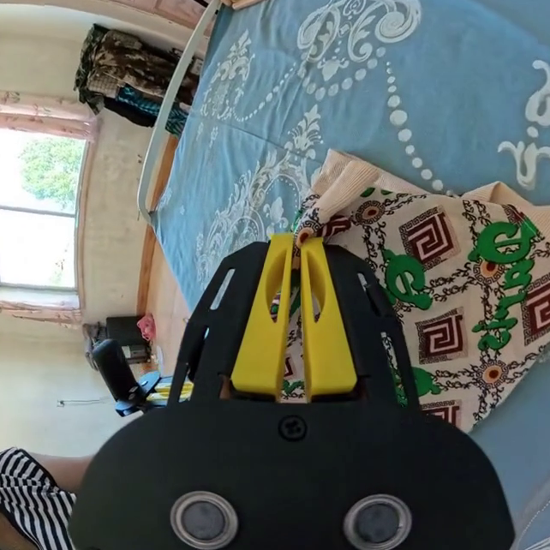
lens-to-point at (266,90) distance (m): 0.396
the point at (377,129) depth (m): 0.232
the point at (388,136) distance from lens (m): 0.223
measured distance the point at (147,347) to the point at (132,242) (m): 1.891
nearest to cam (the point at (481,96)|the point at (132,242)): point at (481,96)
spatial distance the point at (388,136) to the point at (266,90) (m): 0.315
